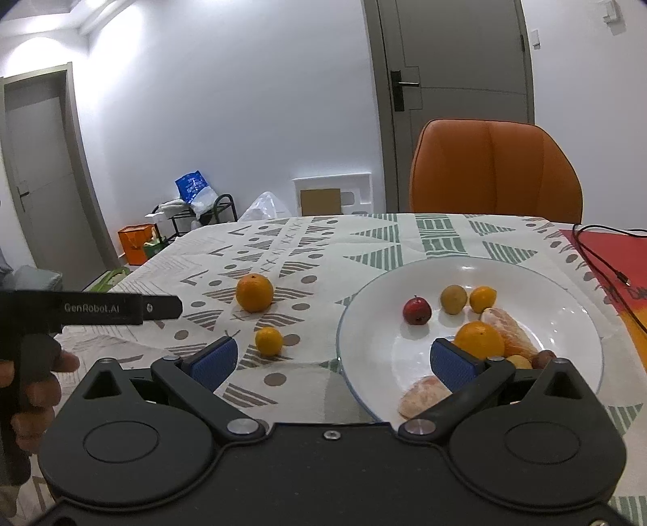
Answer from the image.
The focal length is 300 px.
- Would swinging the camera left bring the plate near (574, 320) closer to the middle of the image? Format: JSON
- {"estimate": "no"}
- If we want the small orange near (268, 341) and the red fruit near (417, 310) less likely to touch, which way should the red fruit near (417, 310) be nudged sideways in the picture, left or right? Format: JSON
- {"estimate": "right"}
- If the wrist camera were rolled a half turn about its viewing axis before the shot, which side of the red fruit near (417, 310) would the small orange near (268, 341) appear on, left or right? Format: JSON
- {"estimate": "right"}
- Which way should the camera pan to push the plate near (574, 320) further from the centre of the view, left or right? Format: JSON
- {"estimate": "left"}
